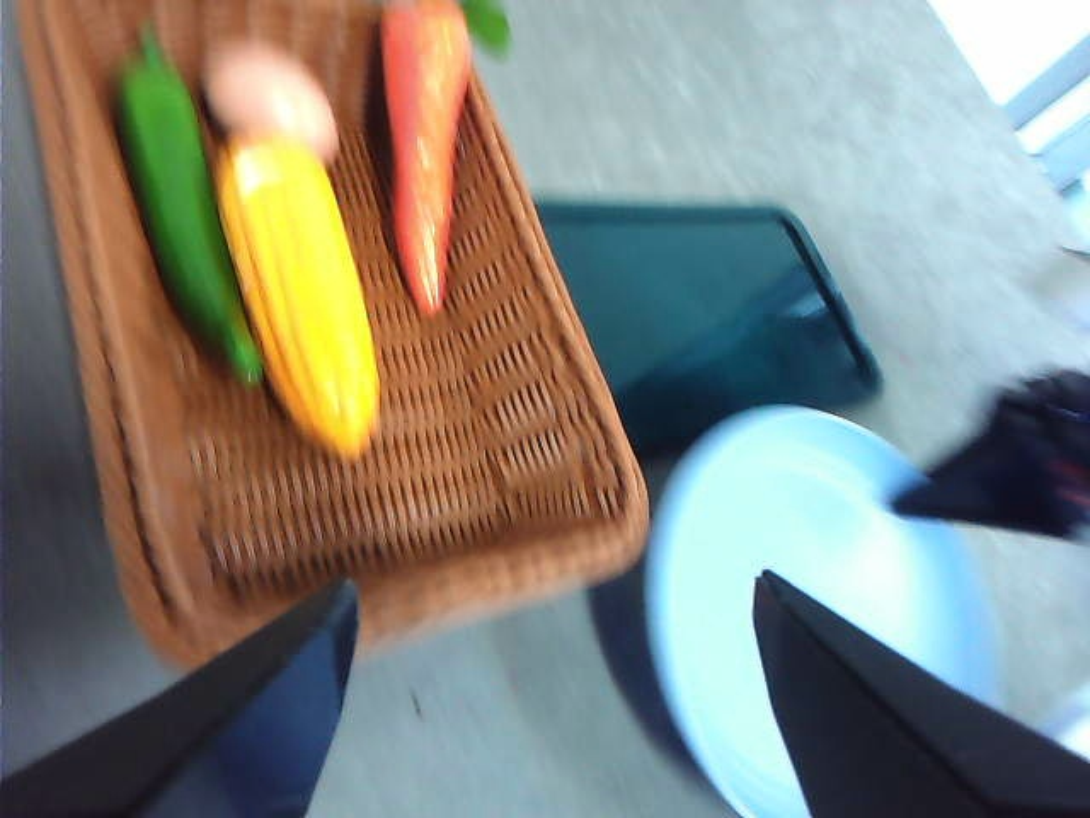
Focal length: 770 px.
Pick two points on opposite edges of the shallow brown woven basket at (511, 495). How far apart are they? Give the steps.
Real size ≈ 19.8 cm
Opposite edges: (77, 342), (552, 259)
Size in the image = √((552 − 77)² + (342 − 259)²) = 482 px
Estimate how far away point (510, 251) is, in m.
0.37
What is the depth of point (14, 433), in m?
0.29
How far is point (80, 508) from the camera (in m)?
0.29
